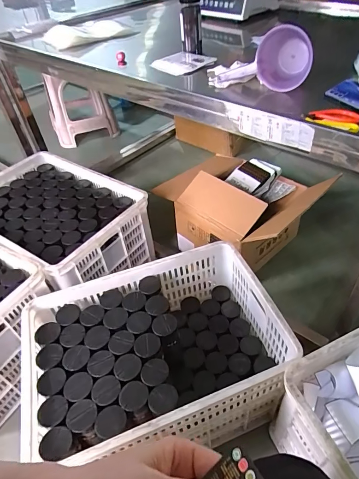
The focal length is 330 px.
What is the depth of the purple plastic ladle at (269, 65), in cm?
81.3
